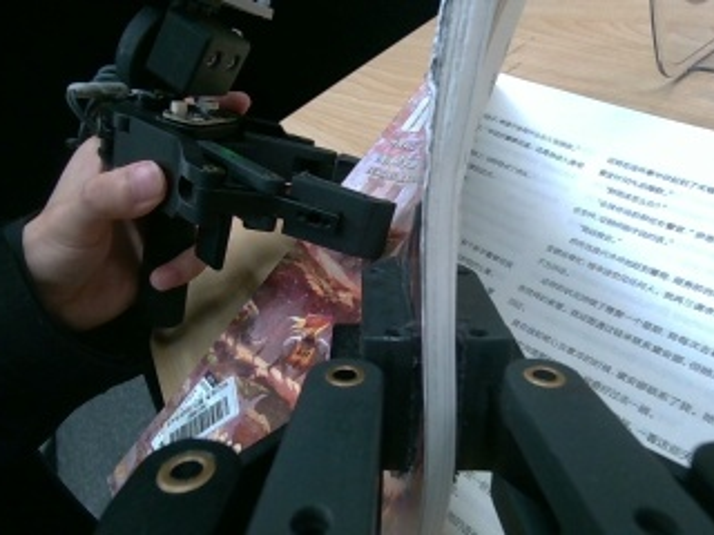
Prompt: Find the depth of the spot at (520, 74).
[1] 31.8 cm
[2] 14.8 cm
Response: [1] 31.8 cm

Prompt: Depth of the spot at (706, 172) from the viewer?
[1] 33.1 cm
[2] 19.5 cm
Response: [2] 19.5 cm

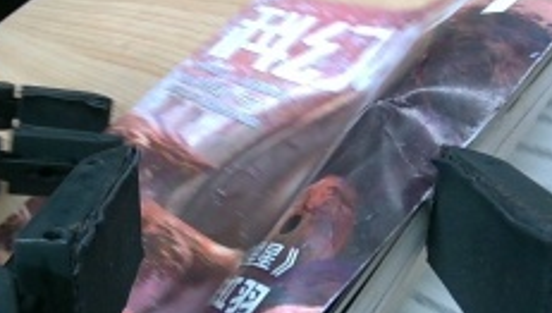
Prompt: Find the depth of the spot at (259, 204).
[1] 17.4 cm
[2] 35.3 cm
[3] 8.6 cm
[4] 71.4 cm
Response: [1] 17.4 cm

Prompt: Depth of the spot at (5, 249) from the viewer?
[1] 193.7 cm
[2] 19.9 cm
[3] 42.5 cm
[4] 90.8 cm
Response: [2] 19.9 cm

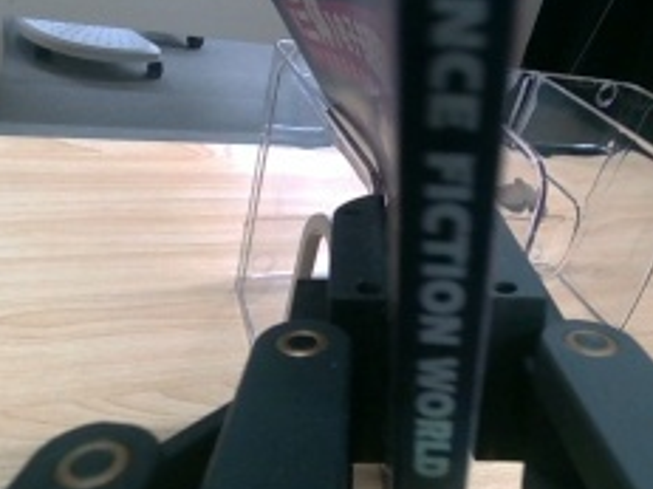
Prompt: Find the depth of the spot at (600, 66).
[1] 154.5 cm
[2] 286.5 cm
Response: [1] 154.5 cm

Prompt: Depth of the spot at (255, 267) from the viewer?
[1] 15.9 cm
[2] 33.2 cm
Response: [2] 33.2 cm

